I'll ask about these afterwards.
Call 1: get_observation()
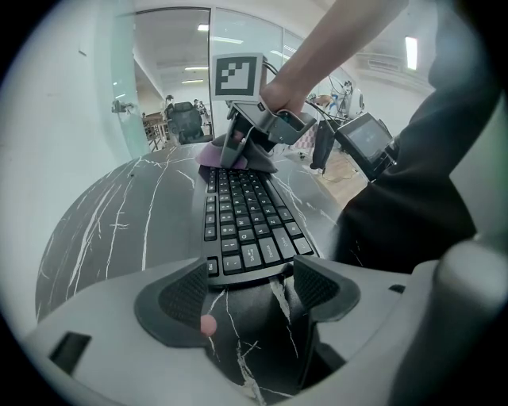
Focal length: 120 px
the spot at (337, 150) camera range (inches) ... 127.5
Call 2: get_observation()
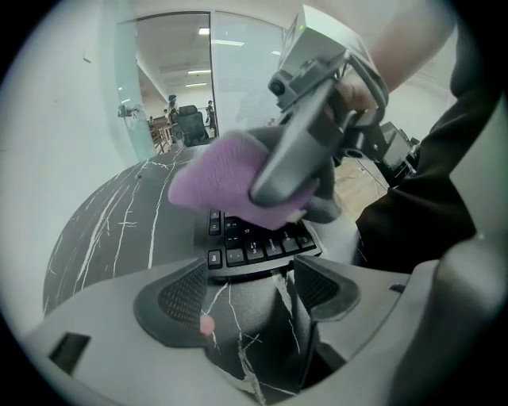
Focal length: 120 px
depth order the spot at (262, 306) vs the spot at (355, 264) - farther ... spot at (355, 264)
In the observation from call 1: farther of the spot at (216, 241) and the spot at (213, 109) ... spot at (213, 109)
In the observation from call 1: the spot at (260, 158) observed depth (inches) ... 8.6
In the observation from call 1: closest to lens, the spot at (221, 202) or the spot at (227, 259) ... spot at (227, 259)
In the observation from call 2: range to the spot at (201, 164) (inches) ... 3.8
